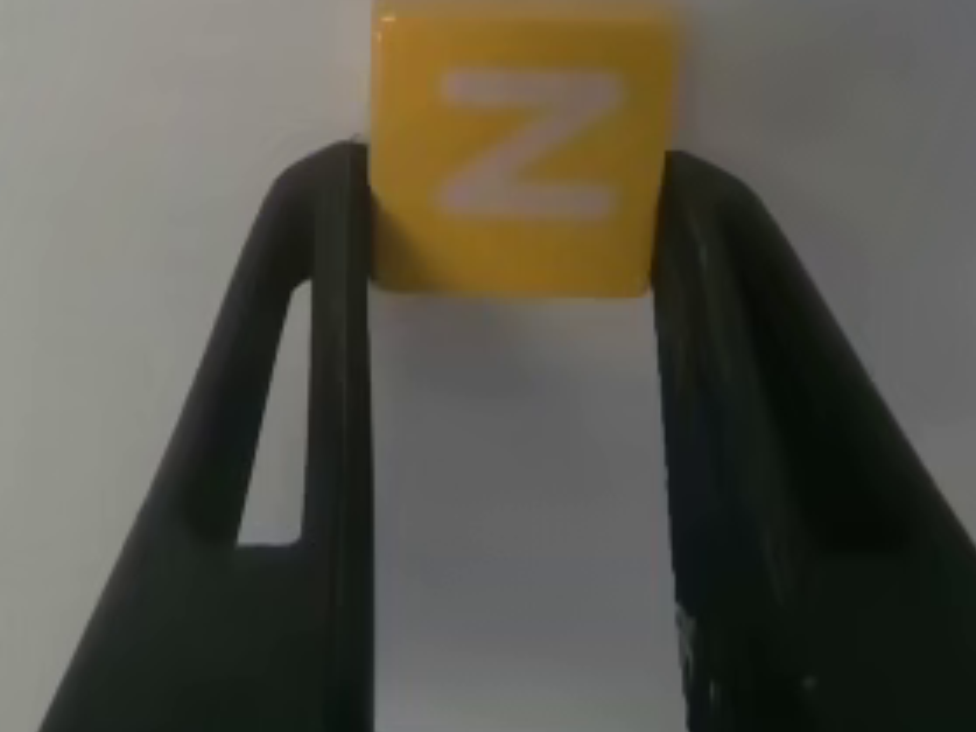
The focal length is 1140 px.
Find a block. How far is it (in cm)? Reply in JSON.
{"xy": [522, 71], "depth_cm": 11.3}
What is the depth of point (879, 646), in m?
0.072
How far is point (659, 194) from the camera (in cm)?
11.9
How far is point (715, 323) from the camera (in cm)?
9.8
